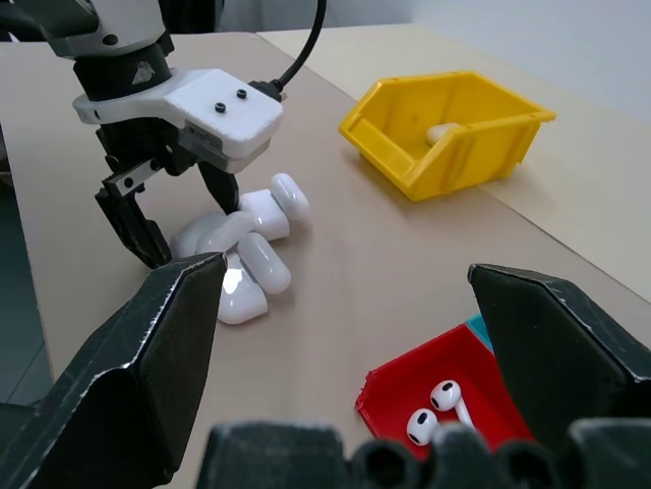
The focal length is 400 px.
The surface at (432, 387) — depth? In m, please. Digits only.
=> 0.225
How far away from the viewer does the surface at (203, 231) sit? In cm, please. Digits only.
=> 27.1
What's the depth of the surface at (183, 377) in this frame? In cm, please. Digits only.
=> 7.0
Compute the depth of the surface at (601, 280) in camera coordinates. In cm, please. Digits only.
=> 31.8
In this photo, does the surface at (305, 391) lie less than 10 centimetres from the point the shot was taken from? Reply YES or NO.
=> NO
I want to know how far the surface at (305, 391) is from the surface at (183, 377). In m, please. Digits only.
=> 0.162
